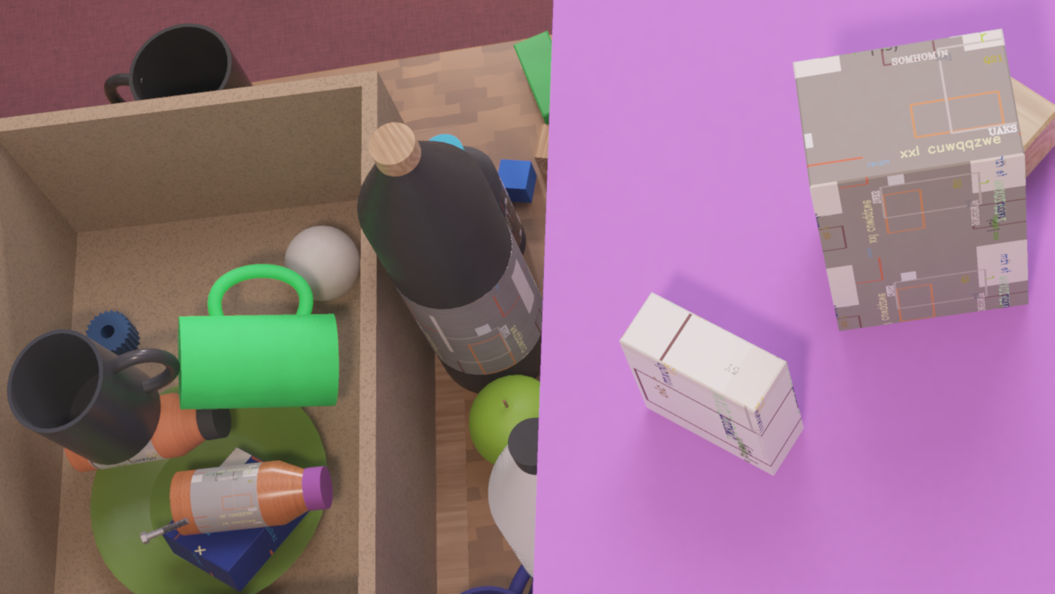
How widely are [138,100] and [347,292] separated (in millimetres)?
214

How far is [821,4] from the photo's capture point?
47.15 inches

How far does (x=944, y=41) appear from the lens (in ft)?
3.29

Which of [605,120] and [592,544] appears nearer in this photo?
[592,544]

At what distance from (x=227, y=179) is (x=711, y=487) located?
2.521 feet

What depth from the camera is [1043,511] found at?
106.4cm

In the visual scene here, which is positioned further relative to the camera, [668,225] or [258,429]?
[258,429]

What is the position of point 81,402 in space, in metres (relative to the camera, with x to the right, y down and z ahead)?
(-0.323, 0.076, 1.700)

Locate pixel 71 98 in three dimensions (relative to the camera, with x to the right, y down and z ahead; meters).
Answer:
(-0.528, -0.230, 2.719)

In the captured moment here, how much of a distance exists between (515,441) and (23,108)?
4.954 feet

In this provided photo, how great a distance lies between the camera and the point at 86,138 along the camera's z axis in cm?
171.6

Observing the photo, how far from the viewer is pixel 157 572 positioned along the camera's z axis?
5.590 ft

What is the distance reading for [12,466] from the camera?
1.68 m

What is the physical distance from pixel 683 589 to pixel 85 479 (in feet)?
2.59

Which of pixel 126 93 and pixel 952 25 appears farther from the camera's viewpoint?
pixel 126 93

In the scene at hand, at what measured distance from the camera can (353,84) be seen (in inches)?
65.34

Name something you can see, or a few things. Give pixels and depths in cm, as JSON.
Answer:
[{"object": "bolt", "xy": [163, 531], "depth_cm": 163.1}, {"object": "block", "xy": [518, 179], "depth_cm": 177.0}]

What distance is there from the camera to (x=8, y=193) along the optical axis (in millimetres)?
1723
